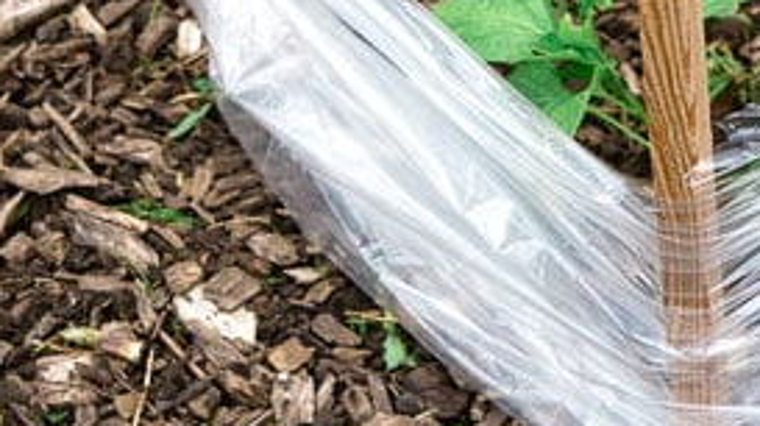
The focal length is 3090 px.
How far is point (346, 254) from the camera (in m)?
1.39
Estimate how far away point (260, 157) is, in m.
1.42
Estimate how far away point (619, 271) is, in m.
1.24
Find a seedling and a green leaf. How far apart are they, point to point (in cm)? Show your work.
Seedling: at (572, 34), depth ~ 137.7 cm
Green leaf: at (502, 18), depth ~ 135.7 cm
Offset in the image plane ~ 3.1 cm
Depth offset = 137.7 - 135.7 = 2.0 cm
Distance = sqrt(offset in the image plane**2 + depth offset**2) = sqrt(3.1**2 + 2.0**2) = 3.7 cm
